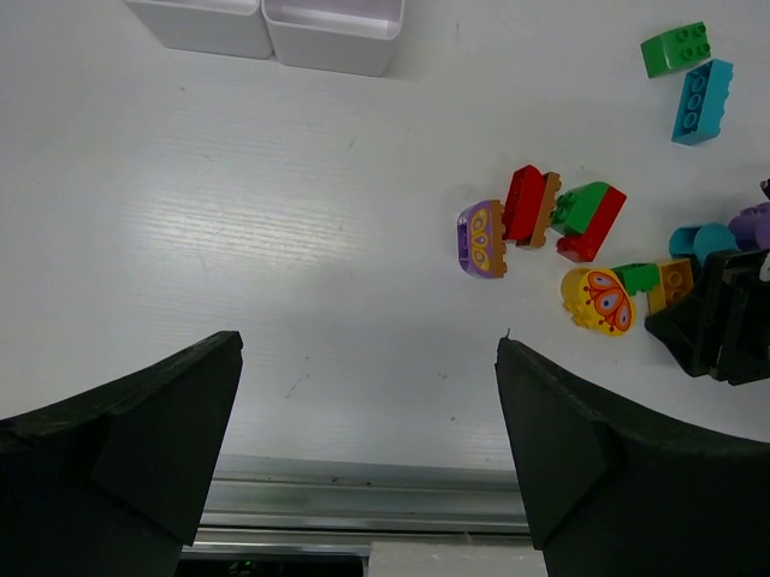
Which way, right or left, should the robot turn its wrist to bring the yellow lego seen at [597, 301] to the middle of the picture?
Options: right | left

right

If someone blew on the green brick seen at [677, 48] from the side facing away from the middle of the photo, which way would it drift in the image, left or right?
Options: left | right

left

